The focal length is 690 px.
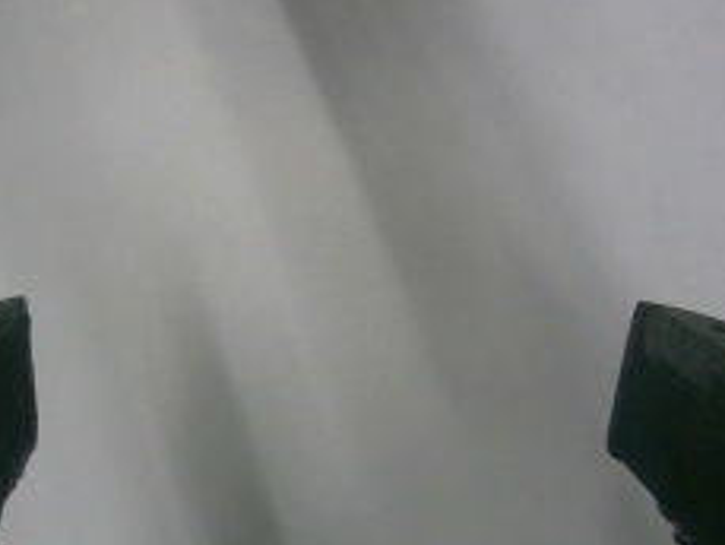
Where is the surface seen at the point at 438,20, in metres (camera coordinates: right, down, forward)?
(0.021, -0.075, 0.214)

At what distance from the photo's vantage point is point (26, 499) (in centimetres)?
14.8

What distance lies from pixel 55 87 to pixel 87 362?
0.082m

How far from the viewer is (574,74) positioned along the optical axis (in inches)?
8.39

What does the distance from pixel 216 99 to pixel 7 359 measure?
0.129 metres

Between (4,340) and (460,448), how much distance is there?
0.385 feet

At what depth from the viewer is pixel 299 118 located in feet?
0.637

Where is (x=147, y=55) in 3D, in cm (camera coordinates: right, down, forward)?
(-6.3, -6.3, 19.5)

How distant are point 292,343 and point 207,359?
0.85 inches

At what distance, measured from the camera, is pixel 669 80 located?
0.217 m

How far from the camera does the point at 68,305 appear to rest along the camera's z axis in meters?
0.165

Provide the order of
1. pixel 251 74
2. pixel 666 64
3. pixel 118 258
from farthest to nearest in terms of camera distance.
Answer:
pixel 666 64 → pixel 251 74 → pixel 118 258

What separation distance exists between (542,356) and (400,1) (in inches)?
4.45

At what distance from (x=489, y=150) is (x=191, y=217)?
0.276 ft

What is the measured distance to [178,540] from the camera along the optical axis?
151 millimetres

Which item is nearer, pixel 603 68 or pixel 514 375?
pixel 514 375

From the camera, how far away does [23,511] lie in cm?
14.7

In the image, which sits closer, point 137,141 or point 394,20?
point 137,141

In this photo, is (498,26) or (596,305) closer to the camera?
(596,305)

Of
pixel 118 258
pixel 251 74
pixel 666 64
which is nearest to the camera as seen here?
pixel 118 258

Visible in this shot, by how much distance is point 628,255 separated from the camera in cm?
19.4

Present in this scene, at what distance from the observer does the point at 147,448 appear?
157 millimetres

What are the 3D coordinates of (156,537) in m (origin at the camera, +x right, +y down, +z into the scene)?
(-0.047, 0.061, 0.150)
